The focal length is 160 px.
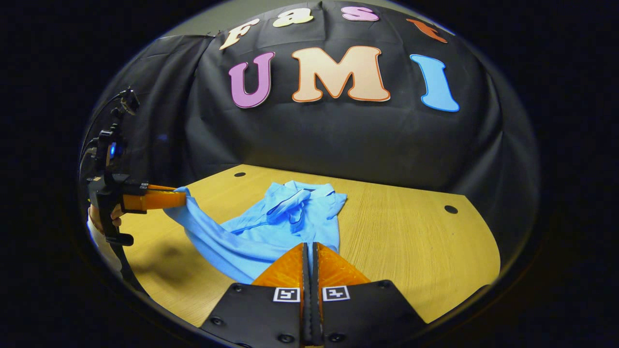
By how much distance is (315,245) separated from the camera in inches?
5.10

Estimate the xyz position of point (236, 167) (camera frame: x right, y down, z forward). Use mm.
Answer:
(-391, -64, 758)

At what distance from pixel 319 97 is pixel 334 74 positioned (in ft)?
0.415

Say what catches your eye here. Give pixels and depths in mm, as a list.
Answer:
- table (415, 251): 225 mm

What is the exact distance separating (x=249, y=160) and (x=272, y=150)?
0.519 feet

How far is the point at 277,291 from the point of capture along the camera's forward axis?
0.060m

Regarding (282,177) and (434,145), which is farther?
(282,177)

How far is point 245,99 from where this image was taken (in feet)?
1.920

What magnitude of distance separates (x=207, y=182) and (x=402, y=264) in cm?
74.2

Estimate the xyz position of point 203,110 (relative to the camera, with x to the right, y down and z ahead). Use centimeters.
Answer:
(-63.3, -45.1, 67.2)

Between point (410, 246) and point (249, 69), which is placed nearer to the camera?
point (410, 246)

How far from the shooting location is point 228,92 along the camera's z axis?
58.9 centimetres

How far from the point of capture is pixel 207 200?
0.429 m

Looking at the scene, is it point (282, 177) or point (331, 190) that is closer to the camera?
point (331, 190)

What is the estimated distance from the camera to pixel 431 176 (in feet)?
1.528

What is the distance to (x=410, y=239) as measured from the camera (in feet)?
0.857

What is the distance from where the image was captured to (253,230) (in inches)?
12.27

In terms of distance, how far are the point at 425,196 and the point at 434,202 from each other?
4.8 centimetres
